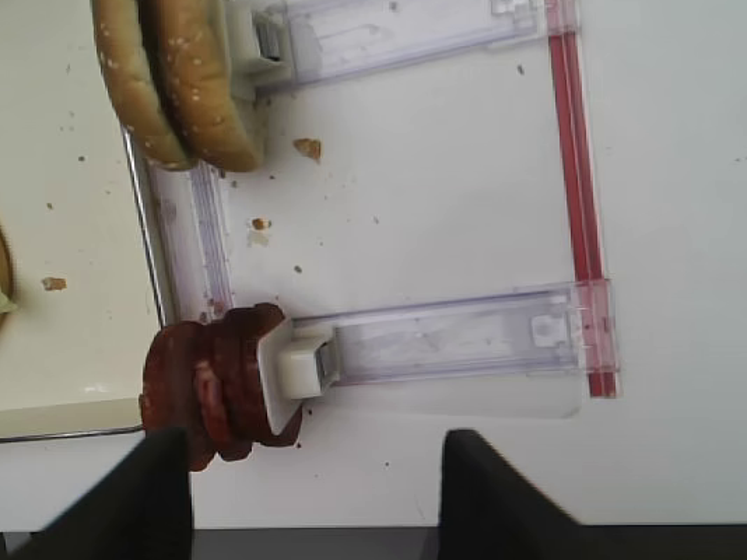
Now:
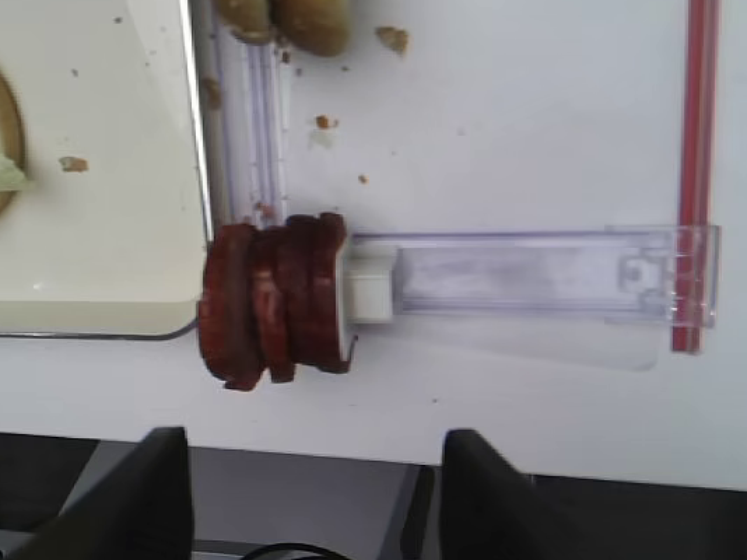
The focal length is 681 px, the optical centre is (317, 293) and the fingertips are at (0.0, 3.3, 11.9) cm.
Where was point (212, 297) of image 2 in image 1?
[151, 390]
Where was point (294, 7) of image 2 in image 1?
[199, 140]
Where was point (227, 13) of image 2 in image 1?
[147, 151]
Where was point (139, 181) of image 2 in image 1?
[108, 292]
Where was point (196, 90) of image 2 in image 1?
[143, 210]
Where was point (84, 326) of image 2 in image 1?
[74, 426]
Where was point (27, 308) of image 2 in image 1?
[25, 414]
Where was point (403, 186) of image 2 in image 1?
[332, 272]
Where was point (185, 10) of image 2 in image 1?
[128, 147]
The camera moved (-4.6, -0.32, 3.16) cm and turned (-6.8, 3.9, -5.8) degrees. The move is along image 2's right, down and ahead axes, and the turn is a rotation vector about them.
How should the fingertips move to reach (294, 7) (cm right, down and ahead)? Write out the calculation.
Match in image 1: (199, 140)
Lens distortion: small
Without the rotation = (199, 140) rotated by (6.8, -3.9, 5.8) degrees = (167, 35)
Shift in x = 167 - 294 = -127 px
Pixels from centre = 167 - 317 = -150 px
Depth = (focal length * move right - pixels from centre * move ahead) / shift = (681 * (-4.6) - (-150) * 3.16) / (-127) = (-3132.6 - (-474)) / (-127) = -2658.6 / (-127) = 20.9 cm
Right of the camera = (x - centre x) * depth / focal length = (294 - 317) * 20.9 / 681 = -0.7 cm
Down from the camera = (y - centre y) * depth / focal length = (7 - 293) * 20.9 / 681 = -8.8 cm
From the fingertips = (right, down, depth) - fingertips = (-0.7, -8.8, 20.9) - (0.0, 3.3, 11.9) = (-0.7, -12.1, 9.0) cm
Between the fingers? no
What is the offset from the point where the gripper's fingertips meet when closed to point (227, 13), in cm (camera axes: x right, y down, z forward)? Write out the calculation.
Match in image 1: (147, 151)
Lens distortion: small
Without the rotation = (147, 151) rotated by (6.8, -3.9, 5.8) degrees = (110, 40)
Shift in x = 110 - 227 = -117 px
Pixels from centre = 110 - 317 = -207 px
Depth = (focal length * move right - pixels from centre * move ahead) / shift = (681 * (-4.6) - (-207) * 3.16) / (-117) = (-3132.6 - (-654.12)) / (-117) = -2478.48 / (-117) = 21.2 cm
Right of the camera = (x - centre x) * depth / focal length = (227 - 317) * 21.2 / 681 = -2.8 cm
Down from the camera = (y - centre y) * depth / focal length = (13 - 293) * 21.2 / 681 = -8.7 cm
From the fingertips = (right, down, depth) - fingertips = (-2.8, -8.7, 21.2) - (0.0, 3.3, 11.9) = (-2.8, -12.0, 9.3) cm
Between the fingers? no
